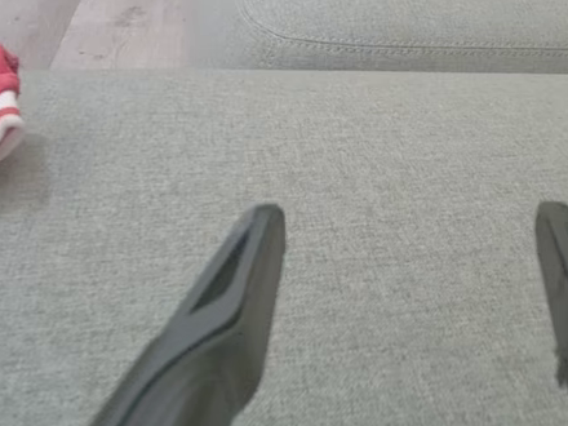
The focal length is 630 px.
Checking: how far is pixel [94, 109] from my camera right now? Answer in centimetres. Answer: 28.6 centimetres
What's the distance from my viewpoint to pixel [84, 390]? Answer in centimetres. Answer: 16.3 centimetres
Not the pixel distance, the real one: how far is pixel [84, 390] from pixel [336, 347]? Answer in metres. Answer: 0.061 metres
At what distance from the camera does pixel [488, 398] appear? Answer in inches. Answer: 6.2 inches
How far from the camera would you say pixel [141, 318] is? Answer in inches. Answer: 7.1 inches
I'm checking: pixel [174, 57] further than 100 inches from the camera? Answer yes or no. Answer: no
